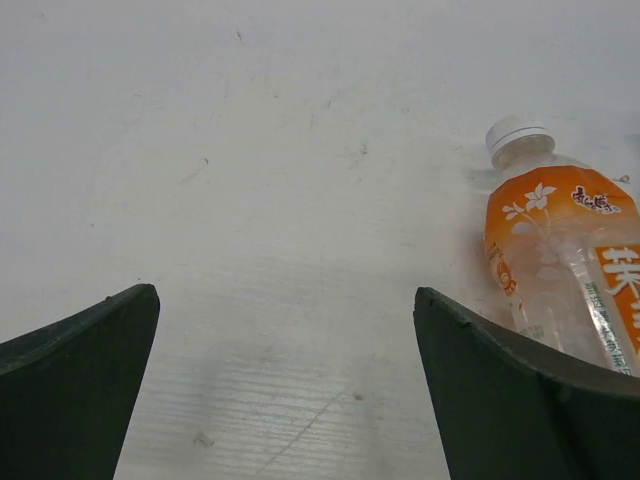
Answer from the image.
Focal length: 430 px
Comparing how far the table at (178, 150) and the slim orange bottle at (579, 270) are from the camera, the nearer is the slim orange bottle.
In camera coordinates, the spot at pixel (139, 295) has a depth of 13.0 cm.
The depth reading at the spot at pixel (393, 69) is 31.0 cm.
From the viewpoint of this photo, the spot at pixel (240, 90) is 28.9 cm away.
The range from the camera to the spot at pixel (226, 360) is 20.3 cm.
